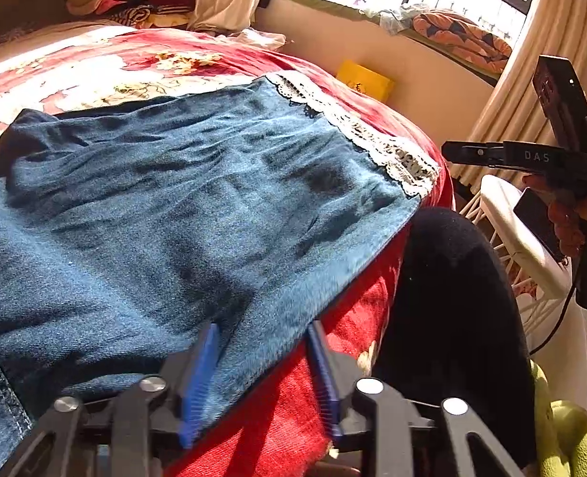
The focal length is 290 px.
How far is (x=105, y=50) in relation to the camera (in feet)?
1.106

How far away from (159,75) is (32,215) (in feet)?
0.785

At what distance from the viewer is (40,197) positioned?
0.115m

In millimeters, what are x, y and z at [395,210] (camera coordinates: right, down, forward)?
(64, -18, 176)

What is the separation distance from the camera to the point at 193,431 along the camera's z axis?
6.1cm

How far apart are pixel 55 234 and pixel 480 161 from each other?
11.91 inches

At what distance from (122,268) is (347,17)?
1787 mm

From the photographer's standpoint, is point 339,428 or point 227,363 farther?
point 227,363

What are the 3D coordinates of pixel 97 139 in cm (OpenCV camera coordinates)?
(-13.0, -7.0, 15.9)

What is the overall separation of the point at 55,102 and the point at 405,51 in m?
1.585

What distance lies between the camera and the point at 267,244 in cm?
13.5

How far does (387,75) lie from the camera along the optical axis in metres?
1.352

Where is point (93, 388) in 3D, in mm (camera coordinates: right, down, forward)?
(-66, 50, 72)

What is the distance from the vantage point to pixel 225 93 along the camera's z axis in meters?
0.223

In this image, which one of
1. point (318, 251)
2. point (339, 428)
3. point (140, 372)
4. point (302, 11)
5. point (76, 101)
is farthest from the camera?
point (302, 11)

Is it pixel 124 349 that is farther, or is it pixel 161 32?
pixel 161 32

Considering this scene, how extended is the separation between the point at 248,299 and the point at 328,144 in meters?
0.134

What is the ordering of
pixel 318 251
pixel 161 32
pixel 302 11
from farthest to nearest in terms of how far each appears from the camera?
pixel 302 11, pixel 161 32, pixel 318 251

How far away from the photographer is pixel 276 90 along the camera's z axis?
248mm

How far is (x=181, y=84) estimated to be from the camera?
9.78 inches

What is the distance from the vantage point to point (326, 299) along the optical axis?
0.386 feet

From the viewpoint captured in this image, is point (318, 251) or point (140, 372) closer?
point (140, 372)

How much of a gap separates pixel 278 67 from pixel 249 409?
40.6cm
